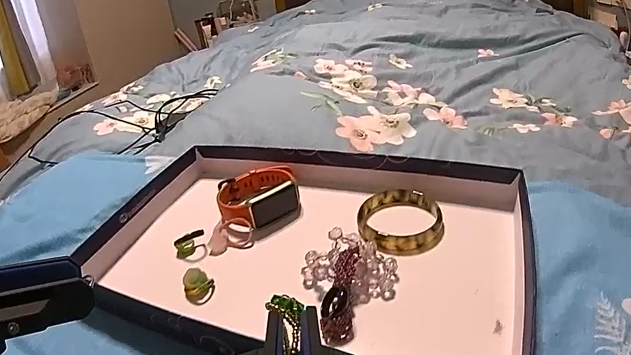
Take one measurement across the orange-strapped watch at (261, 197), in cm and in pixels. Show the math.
Actual size ≈ 6.2 cm
Edge pixels: (219, 210), (296, 187)
Apparent size = sqrt((296 - 219)^2 + (210 - 187)^2) = 80 px
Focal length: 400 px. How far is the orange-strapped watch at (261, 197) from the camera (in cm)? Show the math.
Depth = focal length * actual size / apparent size = 400 * 6.2 / 80 = 31.0 cm
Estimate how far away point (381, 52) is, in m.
0.89
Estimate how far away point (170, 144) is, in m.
0.60
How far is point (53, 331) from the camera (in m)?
0.25
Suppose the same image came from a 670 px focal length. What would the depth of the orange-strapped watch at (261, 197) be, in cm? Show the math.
Depth = focal length * actual size / apparent size = 670 * 6.2 / 80 = 51.9 cm
